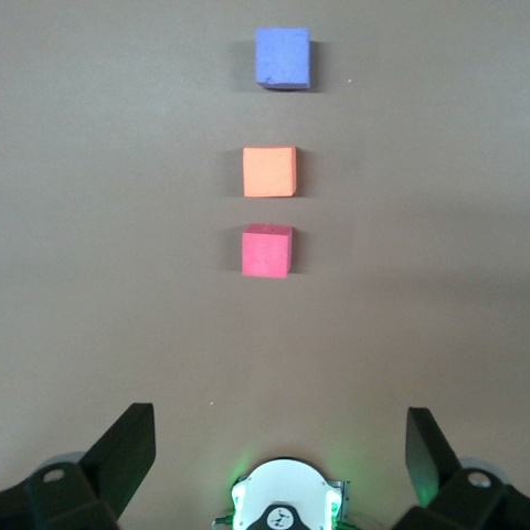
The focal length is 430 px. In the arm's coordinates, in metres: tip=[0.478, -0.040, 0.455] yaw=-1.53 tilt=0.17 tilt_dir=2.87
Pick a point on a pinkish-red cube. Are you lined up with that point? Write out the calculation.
Pinkish-red cube: at (266, 248)
Going straight down, the gripper lands at: (317, 232)
Gap right in the image ≈ -0.064 m
Gap up in the image ≈ -0.010 m
Image right, in the arm's axes = (cos(yaw), sin(yaw)) = (cos(-1.53), sin(-1.53)) = (0.041, -0.999)
Image up, in the arm's axes = (-sin(yaw), cos(yaw)) = (0.999, 0.041)
Move = gap right · image right + gap up · image up = -0.064 · (0.041, -0.999) + (-0.010) · (0.999, 0.041) = (-0.013, 0.064) m
New position = tip + move = (0.478, -0.040) + (-0.013, 0.064) = (0.465, 0.024) m
Distance to move = √((-0.013)² + 0.064²) = 0.065 m
Lined up (within 0.02 m)? 0.065 ≥ 0.02, so no
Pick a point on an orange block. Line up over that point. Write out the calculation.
Orange block: at (268, 166)
Going straight down, the gripper lands at: (317, 232)
Gap right in the image ≈ -0.056 m
Gap up in the image ≈ 0.095 m
Image right, in the arm's axes = (cos(yaw), sin(yaw)) = (cos(-1.53), sin(-1.53)) = (0.041, -0.999)
Image up, in the arm's axes = (-sin(yaw), cos(yaw)) = (0.999, 0.041)
Move = gap right · image right + gap up · image up = -0.056 · (0.041, -0.999) + 0.095 · (0.999, 0.041) = (0.093, 0.060) m
New position = tip + move = (0.478, -0.040) + (0.093, 0.060) = (0.571, 0.020) m
Distance to move = √(0.093² + 0.060²) = 0.111 m
Lined up already (within 0.02 m)? 0.111 ≥ 0.02, so no
